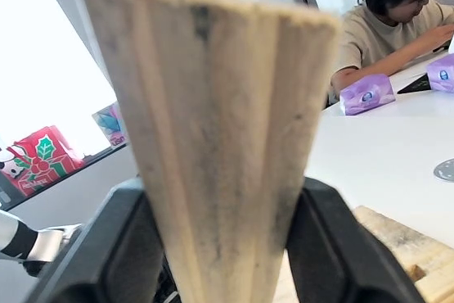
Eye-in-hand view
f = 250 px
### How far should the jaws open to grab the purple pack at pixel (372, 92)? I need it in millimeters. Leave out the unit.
83

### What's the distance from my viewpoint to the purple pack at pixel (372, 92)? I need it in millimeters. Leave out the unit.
632

